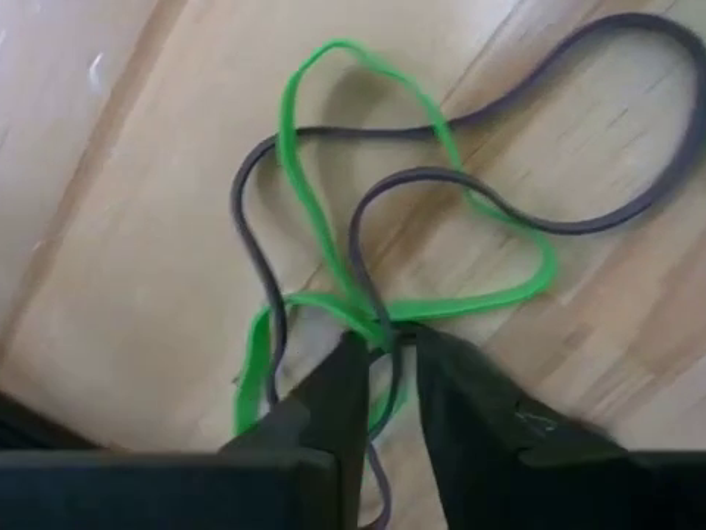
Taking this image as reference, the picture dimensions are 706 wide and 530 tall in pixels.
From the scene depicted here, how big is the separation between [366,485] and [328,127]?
99 millimetres

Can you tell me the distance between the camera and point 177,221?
110 millimetres

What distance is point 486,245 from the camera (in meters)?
0.11

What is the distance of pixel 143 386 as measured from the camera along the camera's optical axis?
12.9 centimetres

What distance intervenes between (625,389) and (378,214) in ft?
0.25

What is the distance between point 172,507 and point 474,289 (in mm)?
88

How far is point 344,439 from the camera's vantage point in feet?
0.20

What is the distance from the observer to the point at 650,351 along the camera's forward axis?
0.375ft

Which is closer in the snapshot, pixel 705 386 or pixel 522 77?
pixel 522 77

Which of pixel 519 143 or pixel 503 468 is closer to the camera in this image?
pixel 503 468

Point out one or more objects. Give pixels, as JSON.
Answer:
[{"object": "green rubber band", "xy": [322, 225]}]

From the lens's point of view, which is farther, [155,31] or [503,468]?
[155,31]

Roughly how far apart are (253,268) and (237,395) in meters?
0.04

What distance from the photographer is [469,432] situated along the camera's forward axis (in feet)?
0.23

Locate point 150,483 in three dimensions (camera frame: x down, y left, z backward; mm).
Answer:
(16, 15, -35)

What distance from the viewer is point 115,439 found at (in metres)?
0.14

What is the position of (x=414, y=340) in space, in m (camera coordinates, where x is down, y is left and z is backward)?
(0.018, -0.015, -0.116)

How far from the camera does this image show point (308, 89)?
0.10 meters
